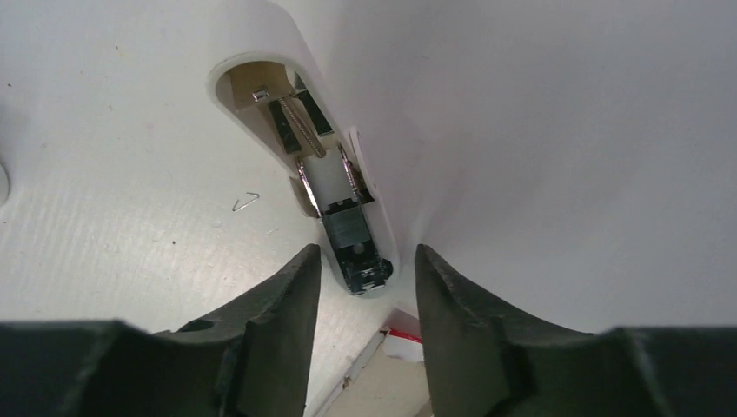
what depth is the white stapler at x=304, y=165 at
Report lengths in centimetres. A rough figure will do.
around 12 centimetres
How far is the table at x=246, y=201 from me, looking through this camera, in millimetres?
around 149 millimetres
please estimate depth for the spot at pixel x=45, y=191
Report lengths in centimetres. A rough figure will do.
around 15 centimetres
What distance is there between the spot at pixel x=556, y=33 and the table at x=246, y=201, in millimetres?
around 132 millimetres
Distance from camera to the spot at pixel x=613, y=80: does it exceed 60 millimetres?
yep
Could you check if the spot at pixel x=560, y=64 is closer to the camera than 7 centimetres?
nope
